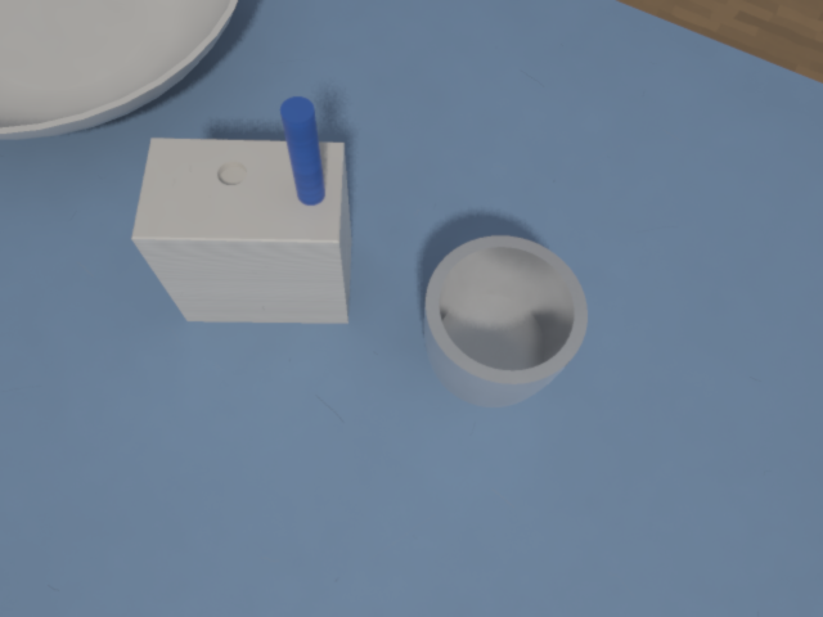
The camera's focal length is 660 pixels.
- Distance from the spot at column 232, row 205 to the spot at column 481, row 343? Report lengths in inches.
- ~4.3 inches
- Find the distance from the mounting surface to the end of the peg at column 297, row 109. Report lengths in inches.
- ~1.6 inches
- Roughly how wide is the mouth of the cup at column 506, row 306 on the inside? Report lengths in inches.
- ~1.9 inches
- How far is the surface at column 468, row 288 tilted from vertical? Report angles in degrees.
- ~7 degrees
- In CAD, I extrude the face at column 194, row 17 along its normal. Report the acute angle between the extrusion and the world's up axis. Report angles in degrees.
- ~31 degrees
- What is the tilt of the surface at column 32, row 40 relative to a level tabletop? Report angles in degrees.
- ~0 degrees
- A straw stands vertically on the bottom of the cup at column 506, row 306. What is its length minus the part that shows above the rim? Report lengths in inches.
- ~1.4 inches
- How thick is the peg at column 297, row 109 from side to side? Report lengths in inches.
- ~0.4 inches
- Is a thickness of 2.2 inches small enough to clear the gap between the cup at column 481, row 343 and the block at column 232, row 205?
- No
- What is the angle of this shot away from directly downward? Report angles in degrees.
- ~24 degrees
